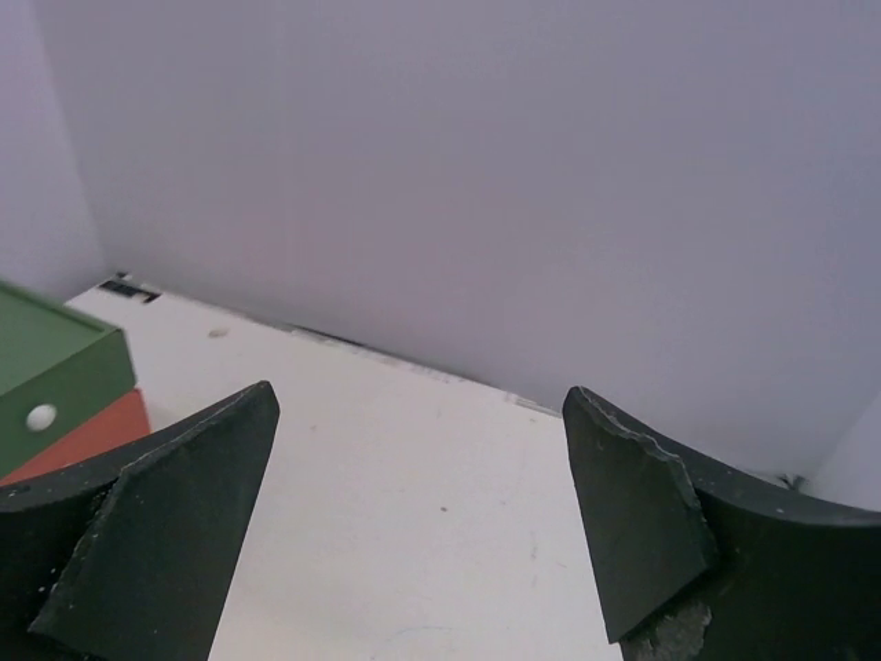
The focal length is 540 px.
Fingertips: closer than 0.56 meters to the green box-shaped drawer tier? Yes
